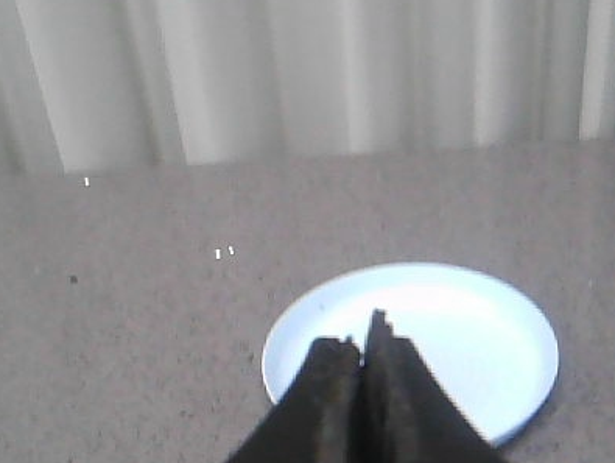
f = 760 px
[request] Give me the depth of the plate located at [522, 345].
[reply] 49.3 centimetres
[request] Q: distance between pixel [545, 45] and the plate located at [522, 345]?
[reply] 36.3 centimetres
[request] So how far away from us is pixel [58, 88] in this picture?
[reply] 76.2 centimetres
